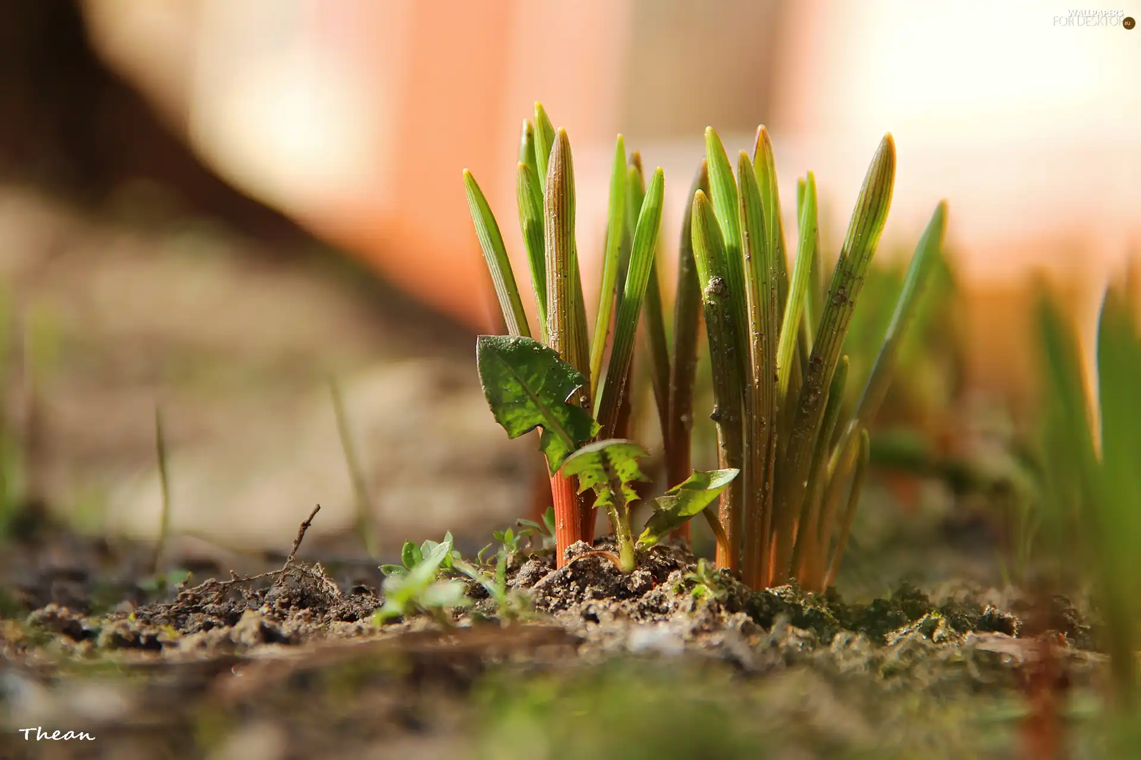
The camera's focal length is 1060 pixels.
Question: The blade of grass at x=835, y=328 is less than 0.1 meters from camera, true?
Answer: no

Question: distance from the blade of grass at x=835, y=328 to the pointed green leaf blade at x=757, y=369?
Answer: ~0.020 meters

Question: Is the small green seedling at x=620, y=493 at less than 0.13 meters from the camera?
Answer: no

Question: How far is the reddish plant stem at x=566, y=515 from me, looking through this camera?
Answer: It's 0.228 meters away.

